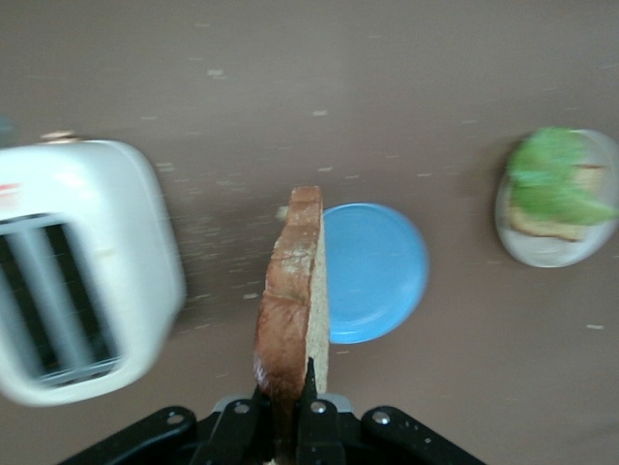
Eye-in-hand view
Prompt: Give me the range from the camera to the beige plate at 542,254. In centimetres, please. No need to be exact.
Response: 56

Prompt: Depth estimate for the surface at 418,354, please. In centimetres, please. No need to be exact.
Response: 58

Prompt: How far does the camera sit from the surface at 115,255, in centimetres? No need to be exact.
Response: 31

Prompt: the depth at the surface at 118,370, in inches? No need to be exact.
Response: 13

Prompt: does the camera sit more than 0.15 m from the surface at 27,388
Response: yes

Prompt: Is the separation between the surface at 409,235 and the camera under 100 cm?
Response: yes

